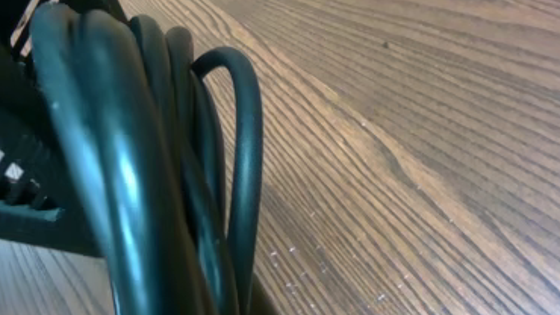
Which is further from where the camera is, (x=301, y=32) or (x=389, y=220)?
(x=301, y=32)

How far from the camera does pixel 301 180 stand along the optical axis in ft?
0.98

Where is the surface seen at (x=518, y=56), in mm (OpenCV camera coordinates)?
(137, -59, 295)

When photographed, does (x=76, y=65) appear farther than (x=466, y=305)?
No

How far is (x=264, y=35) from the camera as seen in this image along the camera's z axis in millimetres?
392

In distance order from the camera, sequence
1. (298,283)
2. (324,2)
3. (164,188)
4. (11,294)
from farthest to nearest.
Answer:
(324,2), (11,294), (298,283), (164,188)

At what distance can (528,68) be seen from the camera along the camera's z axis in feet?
0.95

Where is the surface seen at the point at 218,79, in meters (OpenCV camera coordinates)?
(-0.049, -0.061, 0.379)

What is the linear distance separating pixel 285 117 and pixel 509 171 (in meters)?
0.14

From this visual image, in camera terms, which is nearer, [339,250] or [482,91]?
[339,250]

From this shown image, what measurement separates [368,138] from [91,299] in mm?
197

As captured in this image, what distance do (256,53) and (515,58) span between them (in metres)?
0.18

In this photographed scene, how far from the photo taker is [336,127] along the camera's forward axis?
31.3cm

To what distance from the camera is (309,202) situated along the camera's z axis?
0.29 meters

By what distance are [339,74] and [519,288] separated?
16.8 centimetres

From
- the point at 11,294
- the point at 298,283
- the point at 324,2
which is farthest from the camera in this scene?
the point at 324,2

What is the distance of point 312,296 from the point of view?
258mm

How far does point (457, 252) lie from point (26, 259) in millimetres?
285

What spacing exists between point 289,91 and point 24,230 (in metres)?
0.26

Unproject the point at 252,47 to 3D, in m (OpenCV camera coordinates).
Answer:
(-0.023, -0.088, 0.388)

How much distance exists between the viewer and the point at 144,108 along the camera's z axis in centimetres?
6.0

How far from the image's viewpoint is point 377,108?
1.020 feet

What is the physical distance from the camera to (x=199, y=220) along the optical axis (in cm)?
7.3
